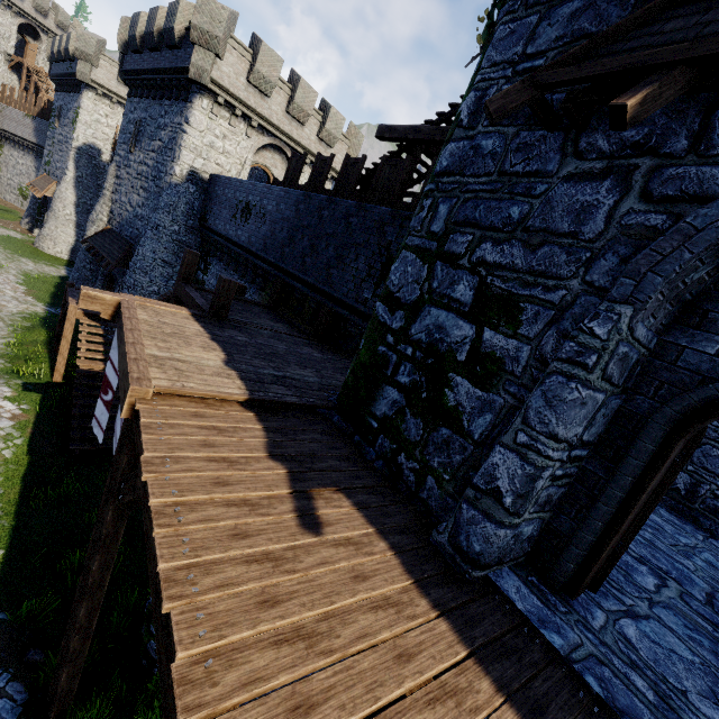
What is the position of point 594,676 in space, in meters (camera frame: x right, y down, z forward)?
(1.96, 2.64, 3.00)

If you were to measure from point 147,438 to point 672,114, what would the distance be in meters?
5.73

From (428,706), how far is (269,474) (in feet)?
7.70

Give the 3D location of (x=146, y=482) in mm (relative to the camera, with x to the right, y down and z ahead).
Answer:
(-1878, 1085, 3172)

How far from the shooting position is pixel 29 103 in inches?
1570

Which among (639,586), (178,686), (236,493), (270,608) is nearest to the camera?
(178,686)

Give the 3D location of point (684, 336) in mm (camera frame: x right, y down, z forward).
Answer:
(3105, -220, 3432)

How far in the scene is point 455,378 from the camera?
14.4 ft

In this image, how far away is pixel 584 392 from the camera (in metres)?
3.17

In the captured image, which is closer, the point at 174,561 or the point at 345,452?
the point at 174,561

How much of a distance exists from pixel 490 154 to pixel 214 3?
18.9 meters

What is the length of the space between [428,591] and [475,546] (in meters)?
0.69

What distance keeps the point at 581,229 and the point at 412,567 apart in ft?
12.1

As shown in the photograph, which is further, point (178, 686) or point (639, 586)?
point (639, 586)

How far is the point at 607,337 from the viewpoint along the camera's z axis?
3.07m

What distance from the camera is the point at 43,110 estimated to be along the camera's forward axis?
39000 millimetres

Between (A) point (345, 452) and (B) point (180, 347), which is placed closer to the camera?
(A) point (345, 452)

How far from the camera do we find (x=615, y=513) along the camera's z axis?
145 inches

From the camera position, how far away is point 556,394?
3271 mm

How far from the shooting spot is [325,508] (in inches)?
148

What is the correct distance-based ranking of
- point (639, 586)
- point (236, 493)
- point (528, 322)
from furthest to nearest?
point (639, 586) > point (528, 322) > point (236, 493)

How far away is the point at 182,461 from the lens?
11.7 ft

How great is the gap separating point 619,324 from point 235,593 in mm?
3683
